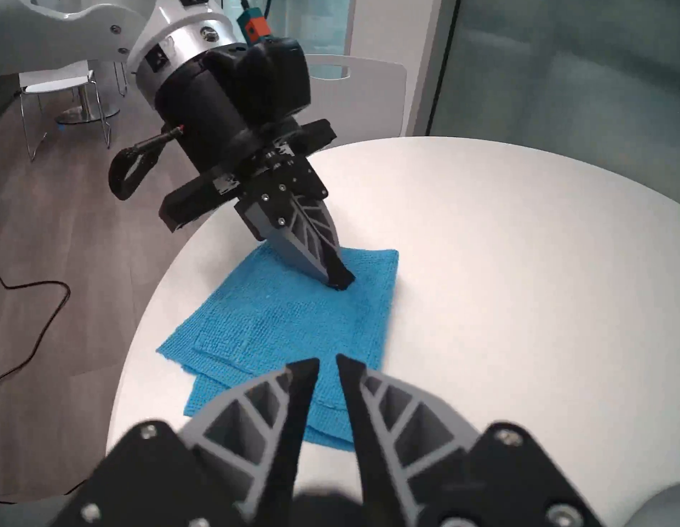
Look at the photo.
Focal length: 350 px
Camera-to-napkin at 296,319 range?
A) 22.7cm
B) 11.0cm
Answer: A
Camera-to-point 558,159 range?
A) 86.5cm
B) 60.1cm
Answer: B
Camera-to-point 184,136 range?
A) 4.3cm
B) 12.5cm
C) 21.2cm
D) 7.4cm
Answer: C
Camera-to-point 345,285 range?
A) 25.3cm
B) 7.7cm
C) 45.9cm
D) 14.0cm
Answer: A
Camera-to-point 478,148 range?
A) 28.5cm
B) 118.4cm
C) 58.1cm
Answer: C
